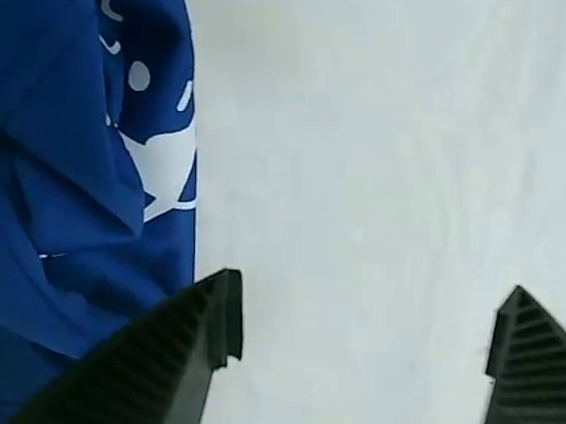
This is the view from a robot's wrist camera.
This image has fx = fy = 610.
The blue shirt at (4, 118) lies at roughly 145 millimetres from the camera.
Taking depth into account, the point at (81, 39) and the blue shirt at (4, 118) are 27 millimetres apart.
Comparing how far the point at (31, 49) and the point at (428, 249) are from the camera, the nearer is the point at (31, 49).
